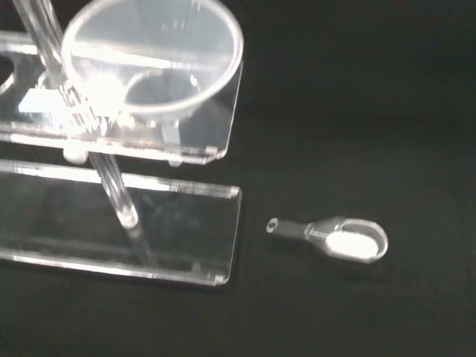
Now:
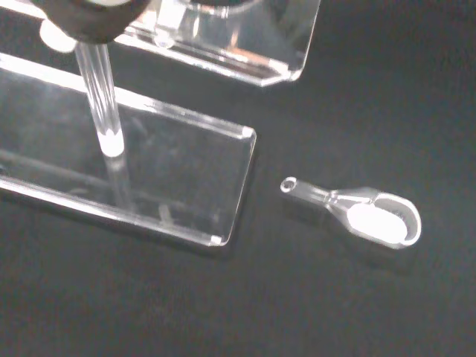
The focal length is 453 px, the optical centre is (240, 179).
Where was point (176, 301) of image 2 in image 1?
[194, 333]
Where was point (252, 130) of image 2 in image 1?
[238, 188]
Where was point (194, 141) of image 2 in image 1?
[193, 204]
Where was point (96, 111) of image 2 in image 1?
[112, 197]
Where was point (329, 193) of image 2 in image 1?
[305, 227]
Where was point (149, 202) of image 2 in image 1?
[163, 258]
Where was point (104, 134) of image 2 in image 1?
[121, 212]
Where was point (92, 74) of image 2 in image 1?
[103, 170]
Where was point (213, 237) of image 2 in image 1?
[216, 277]
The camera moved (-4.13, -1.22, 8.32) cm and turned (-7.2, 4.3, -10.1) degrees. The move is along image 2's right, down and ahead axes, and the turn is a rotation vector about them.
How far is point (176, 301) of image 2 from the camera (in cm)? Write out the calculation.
In image 1: (194, 333)
Lens distortion: small
Corrected for the turn = (194, 333) rotated by (7.2, -4.3, 10.1) degrees = (141, 260)
Shift in y = 260 − 301 = -41 px
Pixels from centre = 260 − 179 = 81 px
Depth = (focal length × move down − pixels from centre × move ahead) ÷ shift = (453 × (-1.22) − 81 × 8.32) ÷ (-41) = (-552.66 − 673.92) ÷ (-41) = -1226.58 ÷ (-41) = 29.9 cm
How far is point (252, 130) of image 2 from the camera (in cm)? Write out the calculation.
In image 1: (238, 188)
Lens distortion: small
Corrected for the turn = (238, 188) rotated by (7.2, -4.3, 10.1) degrees = (207, 128)
Shift in x = 207 − 252 = -45 px
Pixels from centre = 207 − 240 = -33 px
Depth = (focal length × move right − pixels from centre × move ahead) ÷ shift = (453 × (-4.13) − (-33) × 8.32) ÷ (-45) = (-1870.89 − (-274.56)) ÷ (-45) = -1596.33 ÷ (-45) = 35.5 cm
